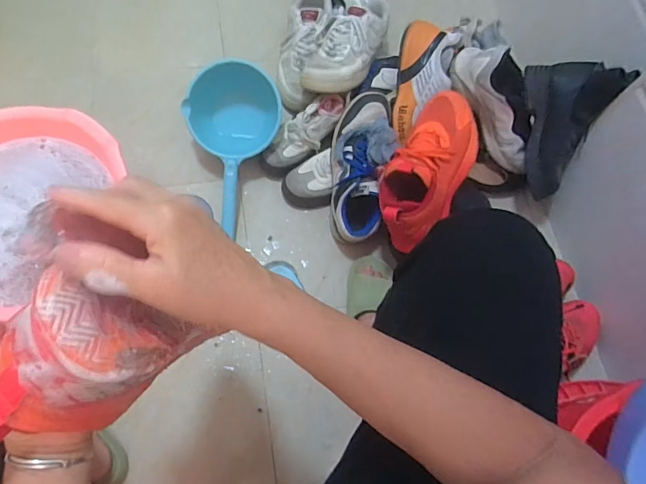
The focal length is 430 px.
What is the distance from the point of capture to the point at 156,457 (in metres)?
0.709

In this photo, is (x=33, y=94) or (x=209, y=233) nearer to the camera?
(x=209, y=233)

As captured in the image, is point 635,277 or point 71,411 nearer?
point 71,411

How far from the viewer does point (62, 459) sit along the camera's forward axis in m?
0.293

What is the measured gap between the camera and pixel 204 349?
0.778m

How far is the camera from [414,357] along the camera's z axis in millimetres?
281

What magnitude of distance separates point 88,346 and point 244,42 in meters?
0.968

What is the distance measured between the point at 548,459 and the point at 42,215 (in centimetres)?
33.0

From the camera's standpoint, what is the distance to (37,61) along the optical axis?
3.046 feet

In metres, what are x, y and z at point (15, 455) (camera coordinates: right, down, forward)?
(-0.219, 0.152, 0.285)

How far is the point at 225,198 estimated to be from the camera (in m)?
0.831

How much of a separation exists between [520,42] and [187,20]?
2.605ft

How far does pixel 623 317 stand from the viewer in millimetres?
813

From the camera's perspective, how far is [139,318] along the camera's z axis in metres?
0.266

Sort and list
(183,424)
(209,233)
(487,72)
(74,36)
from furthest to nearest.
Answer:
(74,36) > (487,72) > (183,424) > (209,233)

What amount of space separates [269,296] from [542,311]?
0.880 ft

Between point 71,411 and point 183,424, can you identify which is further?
point 183,424

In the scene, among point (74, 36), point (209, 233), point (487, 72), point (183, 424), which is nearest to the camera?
point (209, 233)

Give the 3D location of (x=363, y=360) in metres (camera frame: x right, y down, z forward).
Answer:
(0.024, 0.072, 0.265)

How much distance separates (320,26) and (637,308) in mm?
803

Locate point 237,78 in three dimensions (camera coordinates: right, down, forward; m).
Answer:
(-0.172, -0.322, 0.844)

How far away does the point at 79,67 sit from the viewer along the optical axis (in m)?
0.943

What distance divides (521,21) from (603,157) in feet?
1.497
